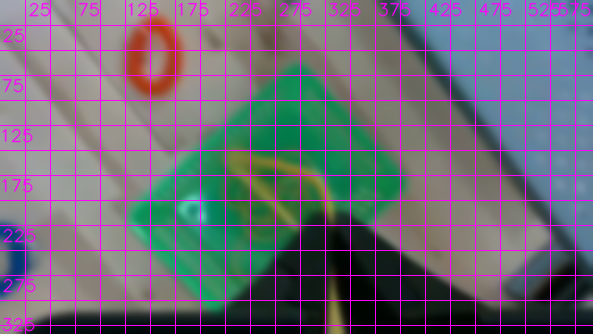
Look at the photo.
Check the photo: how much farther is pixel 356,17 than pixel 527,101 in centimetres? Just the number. 13.0
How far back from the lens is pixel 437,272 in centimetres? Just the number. 32.7
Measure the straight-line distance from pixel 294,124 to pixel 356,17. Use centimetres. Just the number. 10.8
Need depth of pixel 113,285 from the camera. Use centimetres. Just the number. 30.4
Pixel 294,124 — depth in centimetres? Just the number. 30.8
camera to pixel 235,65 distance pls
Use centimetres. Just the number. 31.7
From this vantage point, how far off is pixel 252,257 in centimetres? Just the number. 30.3
